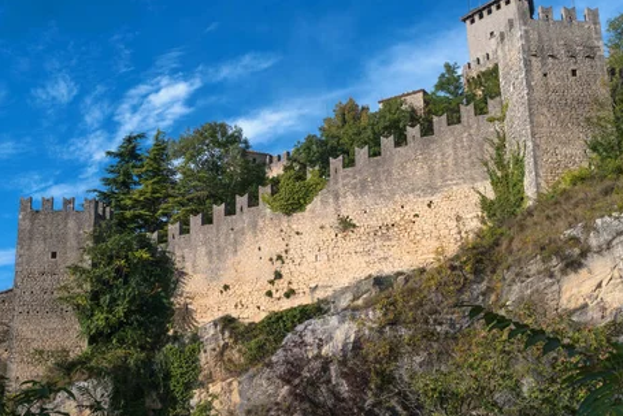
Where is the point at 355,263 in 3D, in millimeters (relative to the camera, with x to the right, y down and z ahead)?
(1580, 2000, 28563)

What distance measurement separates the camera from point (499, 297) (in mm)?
22930

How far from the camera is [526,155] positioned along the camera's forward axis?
82.7ft

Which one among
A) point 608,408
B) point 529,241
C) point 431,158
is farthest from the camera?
point 431,158

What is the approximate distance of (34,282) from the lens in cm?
3242

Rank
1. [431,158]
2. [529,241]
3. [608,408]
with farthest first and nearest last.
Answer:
[431,158] → [529,241] → [608,408]

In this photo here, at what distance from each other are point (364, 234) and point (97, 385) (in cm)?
1128

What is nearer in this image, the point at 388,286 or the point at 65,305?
the point at 388,286

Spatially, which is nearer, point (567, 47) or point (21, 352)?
point (567, 47)

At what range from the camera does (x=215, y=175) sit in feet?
132

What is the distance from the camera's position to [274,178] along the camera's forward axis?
116ft

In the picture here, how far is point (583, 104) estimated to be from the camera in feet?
84.5

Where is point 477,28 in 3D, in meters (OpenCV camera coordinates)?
(12.89, -14.01, 61.51)

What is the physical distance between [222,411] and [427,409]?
42.7 feet

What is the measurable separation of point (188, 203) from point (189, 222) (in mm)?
2414

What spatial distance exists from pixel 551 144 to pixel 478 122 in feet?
9.73

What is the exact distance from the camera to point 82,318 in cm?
3154

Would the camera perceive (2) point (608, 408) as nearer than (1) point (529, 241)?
Yes

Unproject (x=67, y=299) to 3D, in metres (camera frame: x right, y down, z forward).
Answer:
(-9.77, 3.65, 31.74)

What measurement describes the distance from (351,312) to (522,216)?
244 inches

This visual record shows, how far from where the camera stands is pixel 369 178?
95.2ft

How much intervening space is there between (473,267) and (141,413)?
13221mm

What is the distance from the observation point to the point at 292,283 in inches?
1174
